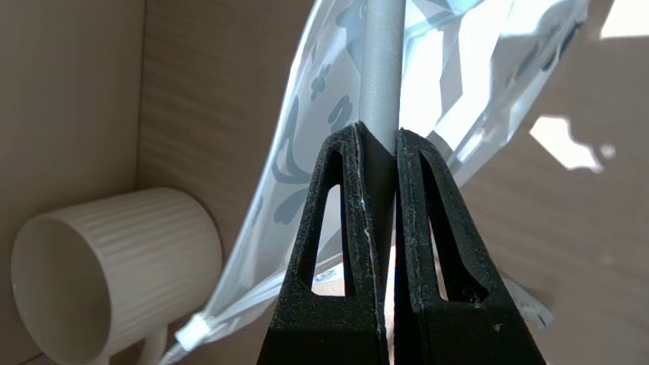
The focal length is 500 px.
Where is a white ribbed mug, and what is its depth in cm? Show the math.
Position in the image: (116, 257)
Edges: (38, 215), (176, 319)
Apparent size = √((176 - 38)² + (319 - 215)²) = 173 px
Physical size ≈ 10.1 cm
Distance from the camera = focal length × physical size / apparent size = 500 × 10.1 / 173 = 29.2 cm
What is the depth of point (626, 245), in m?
0.238
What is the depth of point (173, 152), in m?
0.353
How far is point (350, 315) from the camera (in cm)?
8.3
